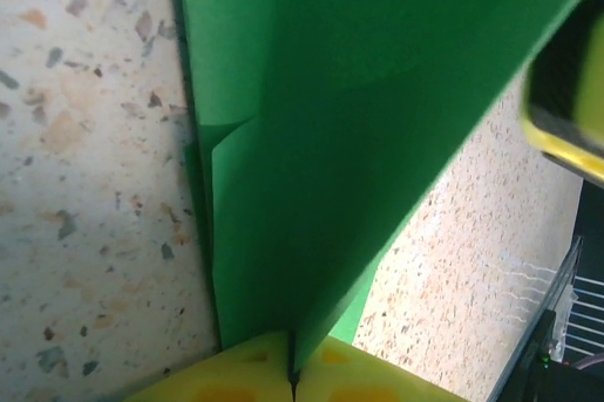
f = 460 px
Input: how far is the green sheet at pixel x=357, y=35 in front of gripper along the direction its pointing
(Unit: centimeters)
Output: 0.8 cm
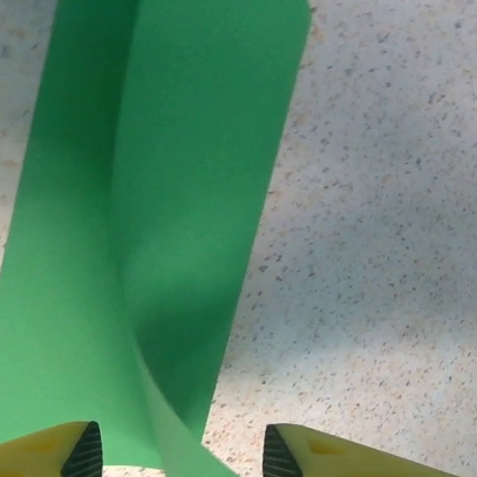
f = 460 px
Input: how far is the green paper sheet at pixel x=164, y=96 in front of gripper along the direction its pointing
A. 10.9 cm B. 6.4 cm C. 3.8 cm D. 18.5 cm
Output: A
